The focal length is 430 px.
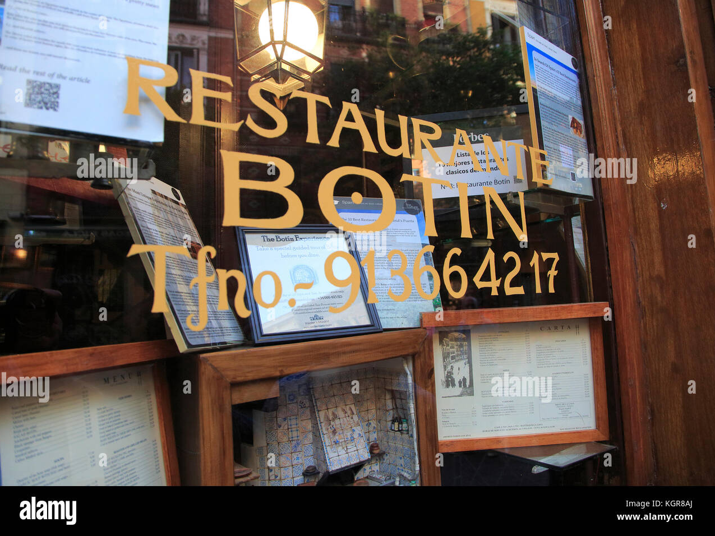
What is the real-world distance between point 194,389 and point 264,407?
268mm

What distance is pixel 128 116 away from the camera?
1.06 meters

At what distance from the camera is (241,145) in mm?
1326

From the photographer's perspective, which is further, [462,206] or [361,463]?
[462,206]

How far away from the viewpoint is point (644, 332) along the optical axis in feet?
5.52

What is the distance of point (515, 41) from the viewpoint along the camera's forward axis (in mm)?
1850

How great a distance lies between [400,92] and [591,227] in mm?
975

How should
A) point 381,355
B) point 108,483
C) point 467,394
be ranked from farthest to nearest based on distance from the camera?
point 467,394
point 381,355
point 108,483

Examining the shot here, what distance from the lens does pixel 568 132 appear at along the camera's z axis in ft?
5.80

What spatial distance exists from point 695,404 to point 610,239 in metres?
0.69

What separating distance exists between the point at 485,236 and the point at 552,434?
785 millimetres

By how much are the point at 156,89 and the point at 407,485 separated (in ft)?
4.41

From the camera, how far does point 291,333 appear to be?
1176mm

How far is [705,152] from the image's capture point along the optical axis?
1710mm

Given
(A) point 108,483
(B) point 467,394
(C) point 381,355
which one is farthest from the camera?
(B) point 467,394

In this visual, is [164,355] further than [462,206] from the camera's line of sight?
No

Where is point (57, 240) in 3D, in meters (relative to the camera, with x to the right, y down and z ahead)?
(-0.79, -0.07, 1.11)

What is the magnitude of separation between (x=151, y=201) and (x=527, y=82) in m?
1.48

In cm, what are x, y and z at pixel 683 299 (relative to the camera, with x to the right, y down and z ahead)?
(127, 12, 167)

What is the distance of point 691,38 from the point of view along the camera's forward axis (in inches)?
70.3

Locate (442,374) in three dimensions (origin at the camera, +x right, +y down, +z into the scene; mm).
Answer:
(308, 384, 1544)

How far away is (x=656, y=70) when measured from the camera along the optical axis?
177cm

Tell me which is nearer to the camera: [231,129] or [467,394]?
[231,129]
